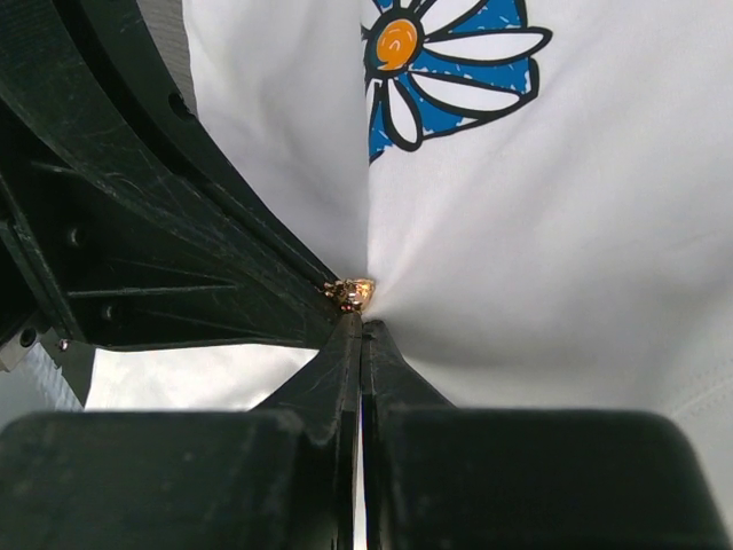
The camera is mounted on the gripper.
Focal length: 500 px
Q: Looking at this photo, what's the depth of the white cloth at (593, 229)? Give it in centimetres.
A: about 13 cm
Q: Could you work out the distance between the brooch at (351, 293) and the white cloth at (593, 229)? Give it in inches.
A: about 3 in
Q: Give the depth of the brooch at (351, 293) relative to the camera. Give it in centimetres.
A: about 15 cm
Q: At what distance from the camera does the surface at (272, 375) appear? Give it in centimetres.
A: about 21 cm
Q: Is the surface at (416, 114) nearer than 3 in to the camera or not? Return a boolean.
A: false
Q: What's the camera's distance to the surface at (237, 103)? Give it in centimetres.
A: about 23 cm
